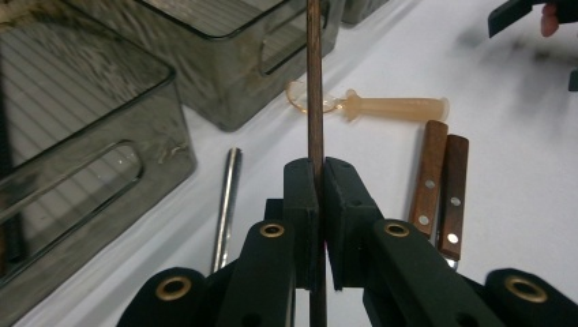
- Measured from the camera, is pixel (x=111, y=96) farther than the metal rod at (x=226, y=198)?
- yes
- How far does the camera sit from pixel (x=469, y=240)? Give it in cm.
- It's about 18.5 cm away.
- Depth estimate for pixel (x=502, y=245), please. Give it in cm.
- Roughly 18.5 cm from the viewpoint.
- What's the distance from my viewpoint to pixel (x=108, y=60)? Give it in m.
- It's about 0.181 m away.
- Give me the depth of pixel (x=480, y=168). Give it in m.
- About 0.219 m from the camera.
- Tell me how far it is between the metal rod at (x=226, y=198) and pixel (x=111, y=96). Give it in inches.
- I get 5.1 in.
